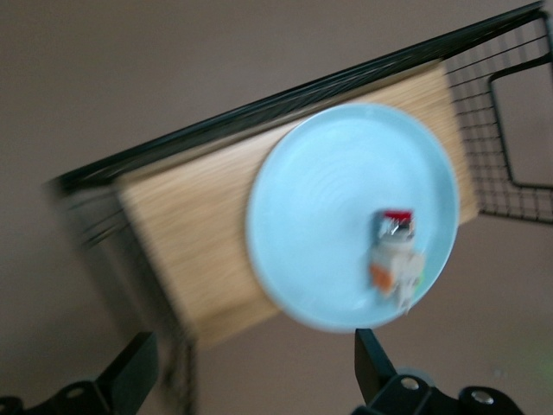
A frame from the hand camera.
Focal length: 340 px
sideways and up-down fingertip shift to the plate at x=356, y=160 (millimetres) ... right 75, up 94
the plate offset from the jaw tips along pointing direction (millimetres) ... 126
